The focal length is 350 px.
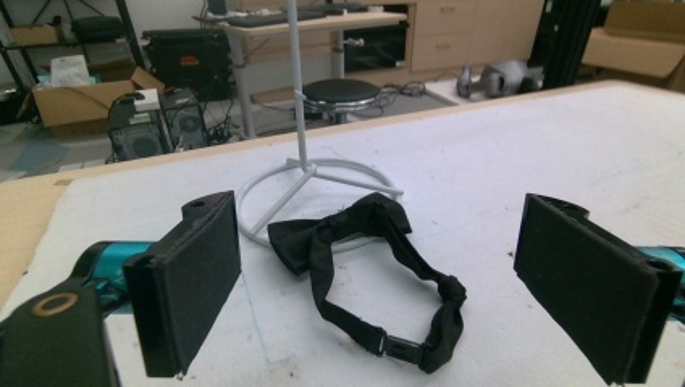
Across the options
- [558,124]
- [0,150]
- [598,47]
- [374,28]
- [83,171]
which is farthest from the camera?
[374,28]

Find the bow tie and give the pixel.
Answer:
(372, 266)

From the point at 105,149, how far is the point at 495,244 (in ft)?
7.373

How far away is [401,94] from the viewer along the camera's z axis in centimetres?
275.3

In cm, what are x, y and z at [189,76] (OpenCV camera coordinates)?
(-108.0, -82.9, 246.6)

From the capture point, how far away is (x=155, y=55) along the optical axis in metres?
2.338

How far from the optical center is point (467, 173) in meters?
0.334

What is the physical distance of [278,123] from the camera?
2197 mm

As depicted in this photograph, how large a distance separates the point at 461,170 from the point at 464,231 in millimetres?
98

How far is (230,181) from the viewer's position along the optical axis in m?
0.328

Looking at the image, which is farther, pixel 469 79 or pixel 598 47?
pixel 469 79

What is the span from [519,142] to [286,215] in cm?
27.7

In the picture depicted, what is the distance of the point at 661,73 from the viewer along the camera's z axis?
1567 mm

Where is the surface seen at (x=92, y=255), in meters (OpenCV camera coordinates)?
(-0.055, 0.014, 0.076)

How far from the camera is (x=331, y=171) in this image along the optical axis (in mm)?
340

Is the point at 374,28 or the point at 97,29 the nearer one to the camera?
the point at 97,29

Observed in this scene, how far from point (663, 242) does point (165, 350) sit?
1.036 ft

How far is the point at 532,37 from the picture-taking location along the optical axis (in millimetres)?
3250
